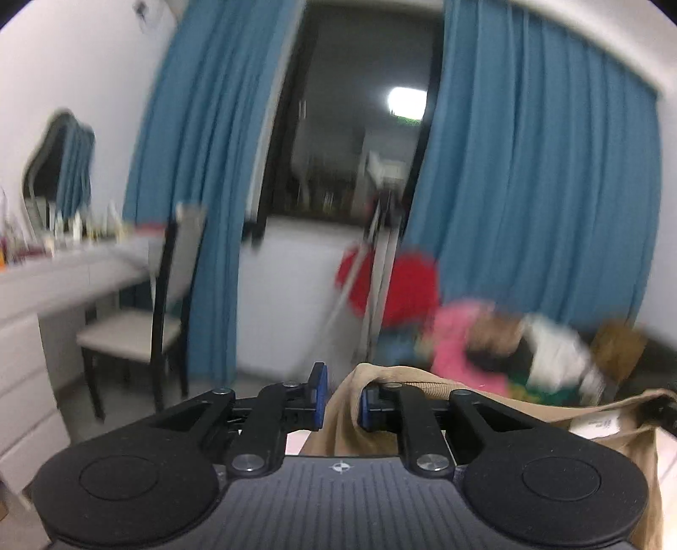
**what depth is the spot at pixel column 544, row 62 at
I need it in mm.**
1031

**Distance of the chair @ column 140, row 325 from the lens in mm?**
1071

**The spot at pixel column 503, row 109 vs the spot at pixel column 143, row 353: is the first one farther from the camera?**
yes

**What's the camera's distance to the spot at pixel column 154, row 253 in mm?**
1215

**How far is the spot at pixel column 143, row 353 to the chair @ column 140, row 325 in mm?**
205

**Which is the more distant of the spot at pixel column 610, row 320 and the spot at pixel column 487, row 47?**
spot at pixel column 610, row 320

